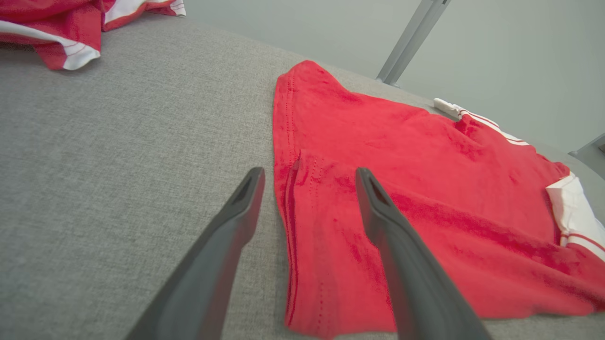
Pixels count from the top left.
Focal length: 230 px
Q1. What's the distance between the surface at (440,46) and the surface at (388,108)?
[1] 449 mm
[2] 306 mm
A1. [1]

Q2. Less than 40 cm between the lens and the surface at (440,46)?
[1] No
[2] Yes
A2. [1]

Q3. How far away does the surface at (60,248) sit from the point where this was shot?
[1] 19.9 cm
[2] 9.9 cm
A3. [2]

